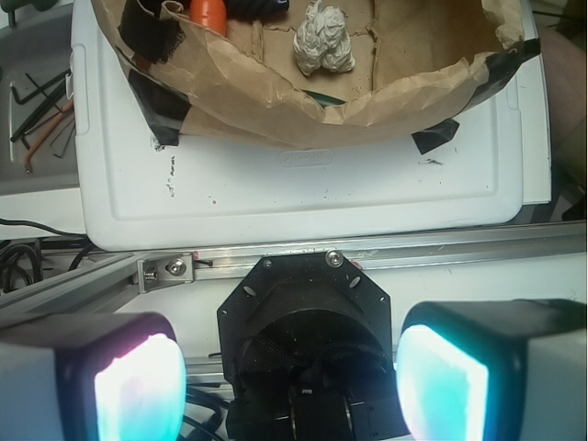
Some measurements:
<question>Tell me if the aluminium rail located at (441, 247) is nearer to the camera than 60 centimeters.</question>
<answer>Yep.</answer>
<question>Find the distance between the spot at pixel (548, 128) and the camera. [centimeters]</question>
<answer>30.1</answer>
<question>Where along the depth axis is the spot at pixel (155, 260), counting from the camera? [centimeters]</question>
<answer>28.7</answer>
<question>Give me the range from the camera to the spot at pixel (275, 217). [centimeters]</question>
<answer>30.7</answer>
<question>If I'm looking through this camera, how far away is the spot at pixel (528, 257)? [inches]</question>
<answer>12.3</answer>
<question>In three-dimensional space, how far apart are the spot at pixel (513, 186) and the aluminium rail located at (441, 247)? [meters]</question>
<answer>0.100</answer>
